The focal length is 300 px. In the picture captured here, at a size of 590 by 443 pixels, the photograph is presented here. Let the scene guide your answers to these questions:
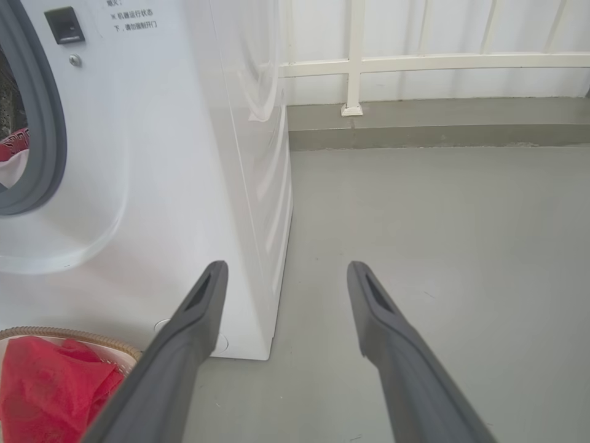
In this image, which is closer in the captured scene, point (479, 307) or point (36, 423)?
point (36, 423)

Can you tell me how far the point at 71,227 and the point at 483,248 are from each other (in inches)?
29.89

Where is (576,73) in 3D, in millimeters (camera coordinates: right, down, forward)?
(1008, -530, 1126)

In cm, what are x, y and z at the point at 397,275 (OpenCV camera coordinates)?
(21.1, 11.3, 62.9)

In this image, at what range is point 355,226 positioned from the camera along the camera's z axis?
76.7 centimetres

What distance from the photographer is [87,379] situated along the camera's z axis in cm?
33.8

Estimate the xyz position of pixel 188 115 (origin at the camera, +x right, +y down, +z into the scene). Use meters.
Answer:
(-0.080, -0.079, 0.226)

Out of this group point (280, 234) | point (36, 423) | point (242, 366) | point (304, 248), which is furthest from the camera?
point (304, 248)

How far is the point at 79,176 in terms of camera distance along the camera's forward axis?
11.46 inches

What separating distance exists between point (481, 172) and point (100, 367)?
3.405 ft

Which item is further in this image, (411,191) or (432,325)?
(411,191)

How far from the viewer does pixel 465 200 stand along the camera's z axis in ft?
2.691

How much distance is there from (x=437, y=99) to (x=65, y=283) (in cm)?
130.5

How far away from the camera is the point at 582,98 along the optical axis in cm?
114.7

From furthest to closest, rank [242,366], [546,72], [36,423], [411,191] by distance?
[546,72], [411,191], [242,366], [36,423]

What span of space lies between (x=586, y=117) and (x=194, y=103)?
131.4 centimetres

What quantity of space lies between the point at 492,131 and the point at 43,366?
1252mm

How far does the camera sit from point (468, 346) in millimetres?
497

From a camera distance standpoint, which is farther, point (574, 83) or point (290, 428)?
point (574, 83)

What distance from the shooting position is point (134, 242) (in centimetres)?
31.2

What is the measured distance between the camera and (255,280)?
0.370 metres

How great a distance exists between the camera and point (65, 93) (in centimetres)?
24.2

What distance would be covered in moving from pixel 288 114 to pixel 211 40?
0.994 meters
